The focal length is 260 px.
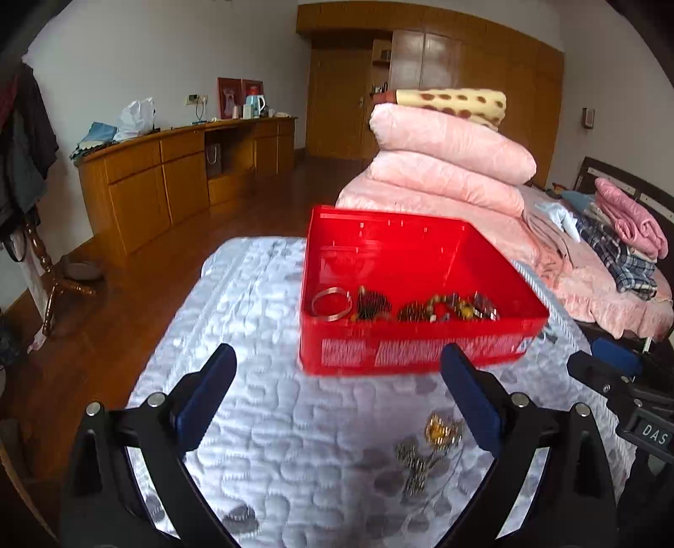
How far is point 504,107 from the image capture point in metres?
0.69

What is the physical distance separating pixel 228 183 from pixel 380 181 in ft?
4.33

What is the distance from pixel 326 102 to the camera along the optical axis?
10.983 ft

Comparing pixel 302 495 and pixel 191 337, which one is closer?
pixel 302 495

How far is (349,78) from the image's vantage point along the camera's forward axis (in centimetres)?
303.9

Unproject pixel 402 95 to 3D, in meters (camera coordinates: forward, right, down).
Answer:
(0.786, 0.238, -0.687)

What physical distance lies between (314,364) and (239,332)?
9.1cm

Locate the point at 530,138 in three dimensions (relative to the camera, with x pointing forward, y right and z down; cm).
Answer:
(229.0, 245.0, -177.1)

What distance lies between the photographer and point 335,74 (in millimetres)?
3059

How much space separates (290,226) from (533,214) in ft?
4.52

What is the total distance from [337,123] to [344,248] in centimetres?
385.6

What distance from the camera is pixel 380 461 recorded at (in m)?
0.15

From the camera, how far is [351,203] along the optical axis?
0.79 m

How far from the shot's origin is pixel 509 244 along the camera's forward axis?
2.254ft

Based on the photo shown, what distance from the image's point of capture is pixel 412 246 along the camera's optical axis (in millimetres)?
400

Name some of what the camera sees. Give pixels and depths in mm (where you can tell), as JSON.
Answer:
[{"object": "red box", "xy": [415, 350], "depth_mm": 199}, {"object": "polished wood floor", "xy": [126, 304], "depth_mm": 889}, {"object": "white plastic bag", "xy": [136, 118]}, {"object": "quilt", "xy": [261, 304], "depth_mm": 284}, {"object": "long curved wooden sideboard", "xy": [168, 168], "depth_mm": 1192}, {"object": "pale blue kettle", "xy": [255, 103], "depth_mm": 1828}]

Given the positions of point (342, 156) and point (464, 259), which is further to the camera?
point (342, 156)

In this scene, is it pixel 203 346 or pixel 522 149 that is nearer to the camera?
pixel 203 346
